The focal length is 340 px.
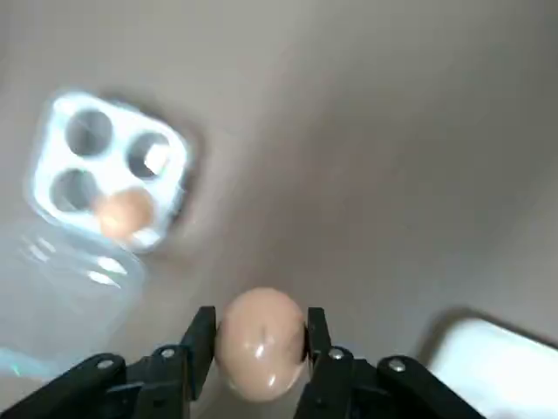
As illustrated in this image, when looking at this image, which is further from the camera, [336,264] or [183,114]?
[336,264]

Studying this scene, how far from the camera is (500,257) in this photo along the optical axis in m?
0.32

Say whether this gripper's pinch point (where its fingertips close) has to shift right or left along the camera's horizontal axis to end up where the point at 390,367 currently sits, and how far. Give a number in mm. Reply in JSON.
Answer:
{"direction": "right", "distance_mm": 41}

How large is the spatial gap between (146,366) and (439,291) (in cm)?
29.9

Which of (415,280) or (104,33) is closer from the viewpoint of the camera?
(104,33)

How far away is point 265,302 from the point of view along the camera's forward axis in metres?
0.15

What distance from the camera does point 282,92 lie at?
0.29 meters

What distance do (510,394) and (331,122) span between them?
33.4 centimetres

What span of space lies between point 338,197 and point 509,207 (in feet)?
0.54

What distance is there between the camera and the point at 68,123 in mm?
260

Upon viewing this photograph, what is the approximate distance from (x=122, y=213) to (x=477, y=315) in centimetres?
33.9

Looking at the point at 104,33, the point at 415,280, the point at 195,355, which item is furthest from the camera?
the point at 415,280

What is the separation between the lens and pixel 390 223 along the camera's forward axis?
1.026 ft

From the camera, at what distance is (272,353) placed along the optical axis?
0.444 ft

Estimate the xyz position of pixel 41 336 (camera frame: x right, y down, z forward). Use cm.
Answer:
(-22.5, 11.5, 31.5)

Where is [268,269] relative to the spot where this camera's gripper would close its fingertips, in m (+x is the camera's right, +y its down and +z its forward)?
(-0.003, 0.000, 0.159)

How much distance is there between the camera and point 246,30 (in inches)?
10.90

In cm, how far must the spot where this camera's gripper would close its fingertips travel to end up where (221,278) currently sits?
16.5

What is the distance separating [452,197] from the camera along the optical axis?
1.021 ft

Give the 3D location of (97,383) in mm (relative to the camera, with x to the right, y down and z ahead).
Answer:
(-51, 47, 94)

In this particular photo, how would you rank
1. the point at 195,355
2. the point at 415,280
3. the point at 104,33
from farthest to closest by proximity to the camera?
1. the point at 415,280
2. the point at 104,33
3. the point at 195,355

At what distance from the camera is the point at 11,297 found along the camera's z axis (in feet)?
1.01

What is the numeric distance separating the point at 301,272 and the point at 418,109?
0.589ft

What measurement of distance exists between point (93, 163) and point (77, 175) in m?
0.02

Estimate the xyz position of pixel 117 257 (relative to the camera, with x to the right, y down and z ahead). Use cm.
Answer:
(-14.6, 3.9, 30.0)

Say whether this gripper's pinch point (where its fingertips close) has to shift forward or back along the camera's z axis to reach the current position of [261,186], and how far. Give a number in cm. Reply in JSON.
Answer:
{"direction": "forward", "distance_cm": 14.5}
